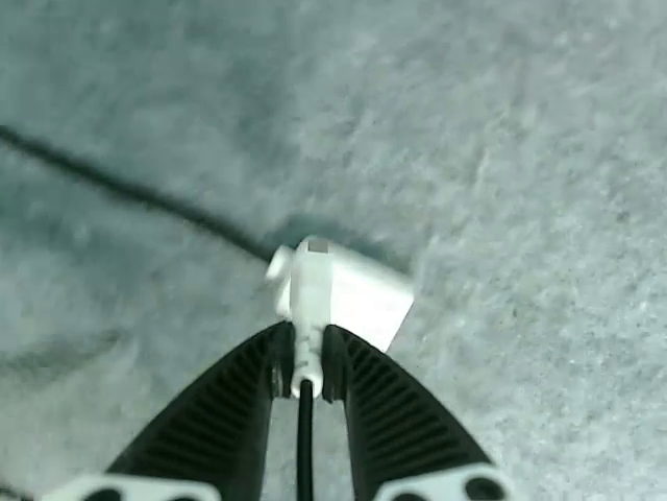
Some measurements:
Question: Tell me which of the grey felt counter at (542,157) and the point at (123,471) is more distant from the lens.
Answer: the grey felt counter at (542,157)

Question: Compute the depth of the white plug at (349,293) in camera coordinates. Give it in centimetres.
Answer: 18.8 cm

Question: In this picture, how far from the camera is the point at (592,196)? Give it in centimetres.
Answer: 18.8 cm

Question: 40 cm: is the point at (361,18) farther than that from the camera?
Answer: no

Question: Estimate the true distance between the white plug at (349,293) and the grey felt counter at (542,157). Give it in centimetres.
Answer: 9.2 cm

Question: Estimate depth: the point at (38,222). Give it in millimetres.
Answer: 191 mm

